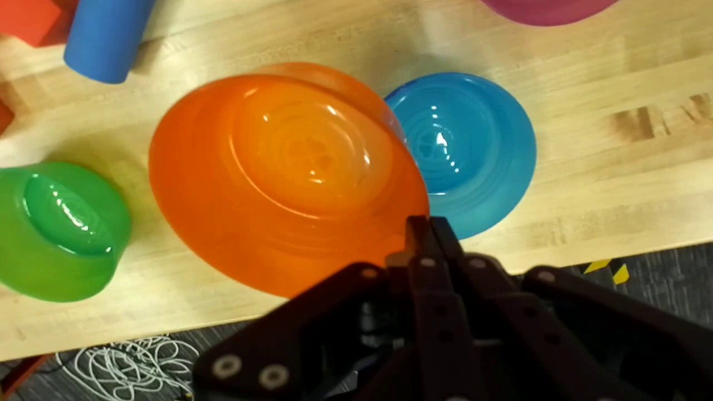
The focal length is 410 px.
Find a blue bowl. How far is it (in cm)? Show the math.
Pixel: (479, 161)
Edge pixels: (442, 73), (502, 219)
Span in pixels = √((502 - 442)² + (219 - 73)²) = 158 px
Physical span ≈ 11.3 cm
Depth = focal length · physical span / span in pixels = 410 · 11.3 / 158 = 29.3 cm
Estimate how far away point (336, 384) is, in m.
0.107
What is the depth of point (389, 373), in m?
0.085
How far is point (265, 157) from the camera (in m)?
0.217
